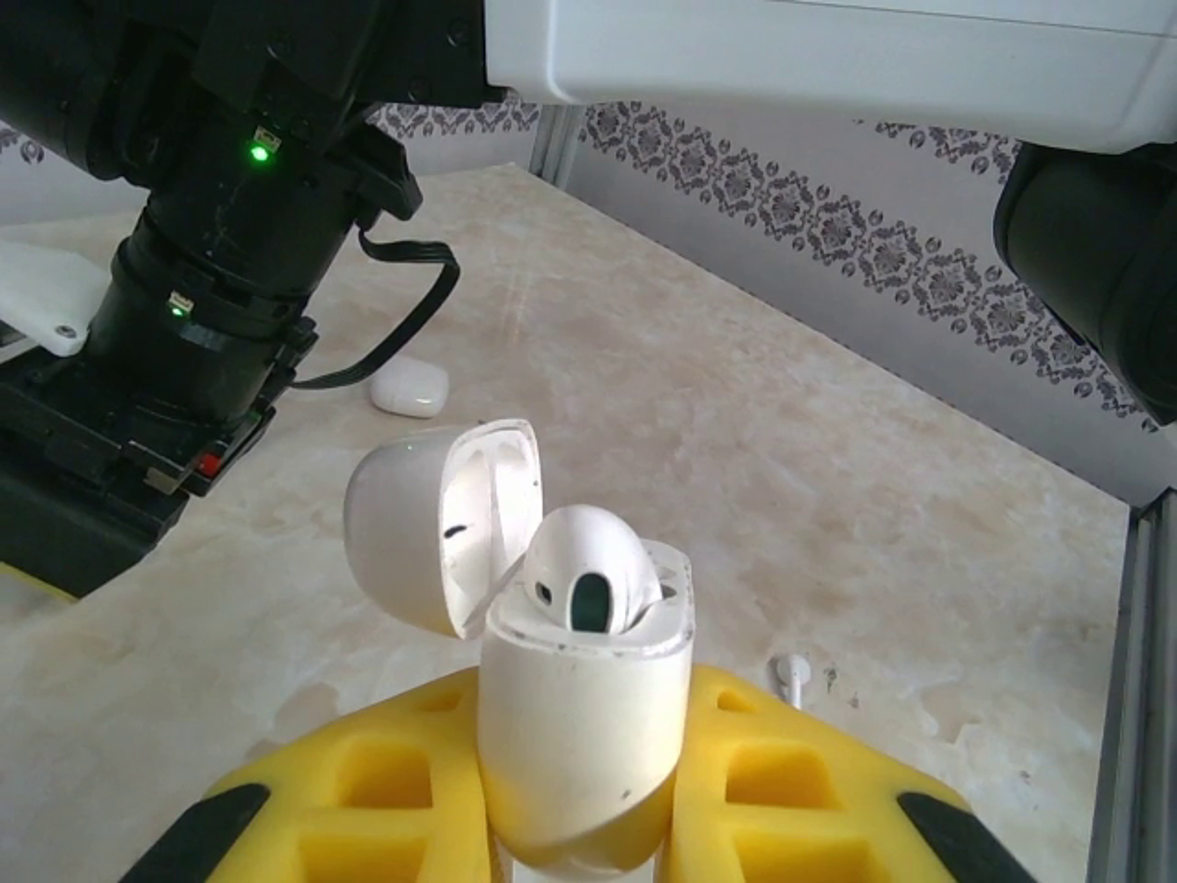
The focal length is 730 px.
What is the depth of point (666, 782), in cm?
6.6
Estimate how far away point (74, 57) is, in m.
0.191
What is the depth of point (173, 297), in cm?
22.0
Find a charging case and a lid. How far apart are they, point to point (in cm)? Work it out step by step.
Charging case: at (585, 709), depth ≈ 6.2 cm
Lid: at (438, 525), depth ≈ 7.4 cm
Offset across the image ≈ 2.1 cm
Depth offset = 7.4 - 6.2 = 1.2 cm
Distance = √(offset across the image² + depth offset²) = √(2.1² + 1.2²) = 2.4 cm
